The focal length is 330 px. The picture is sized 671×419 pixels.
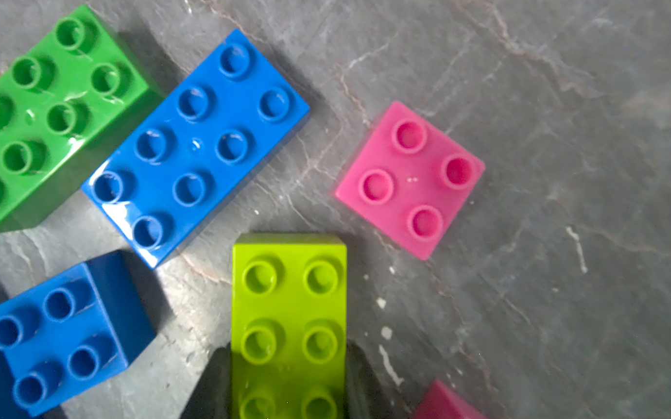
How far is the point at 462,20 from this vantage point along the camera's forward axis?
0.383 ft

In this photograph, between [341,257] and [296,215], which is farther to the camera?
[296,215]

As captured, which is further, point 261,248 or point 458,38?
point 458,38

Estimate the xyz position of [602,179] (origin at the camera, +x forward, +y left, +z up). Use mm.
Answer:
(126, -89, 10)

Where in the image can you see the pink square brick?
(410,179)

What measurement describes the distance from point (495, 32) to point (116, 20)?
0.438 feet

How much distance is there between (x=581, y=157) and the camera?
0.409ft

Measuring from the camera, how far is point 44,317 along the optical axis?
8.6 centimetres

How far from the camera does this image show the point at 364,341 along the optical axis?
0.387 feet

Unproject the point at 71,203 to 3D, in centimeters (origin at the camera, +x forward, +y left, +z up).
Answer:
(10.2, 9.2, 0.2)

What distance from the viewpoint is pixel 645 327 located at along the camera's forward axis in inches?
5.14

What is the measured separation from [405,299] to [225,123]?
80 mm

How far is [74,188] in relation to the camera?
0.327ft

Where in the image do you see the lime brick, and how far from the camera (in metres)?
(288,291), 0.090 metres

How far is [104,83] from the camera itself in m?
0.08

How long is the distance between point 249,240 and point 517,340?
0.316 ft

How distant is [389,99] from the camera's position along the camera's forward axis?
0.377 ft

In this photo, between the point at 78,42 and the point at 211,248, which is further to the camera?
the point at 211,248

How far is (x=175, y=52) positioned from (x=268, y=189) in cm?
5.6
